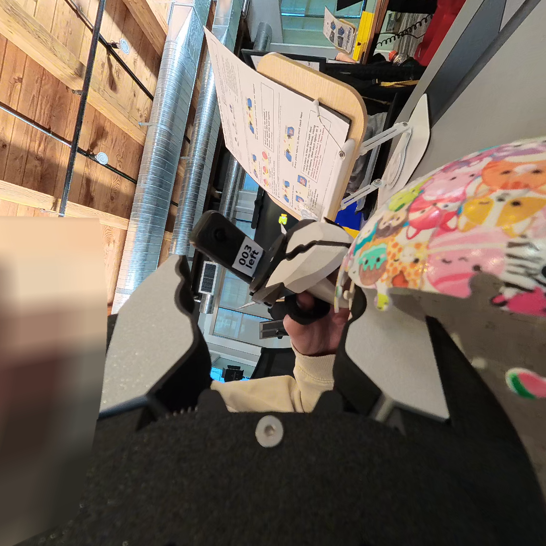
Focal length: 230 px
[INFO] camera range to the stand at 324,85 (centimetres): 34.7
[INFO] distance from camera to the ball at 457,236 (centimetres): 5.9
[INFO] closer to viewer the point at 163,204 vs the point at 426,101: point at 426,101
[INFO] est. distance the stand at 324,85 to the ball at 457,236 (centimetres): 39.9
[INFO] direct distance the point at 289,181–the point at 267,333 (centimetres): 169.7
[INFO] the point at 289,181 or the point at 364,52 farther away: point at 364,52
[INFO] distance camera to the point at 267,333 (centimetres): 206.5
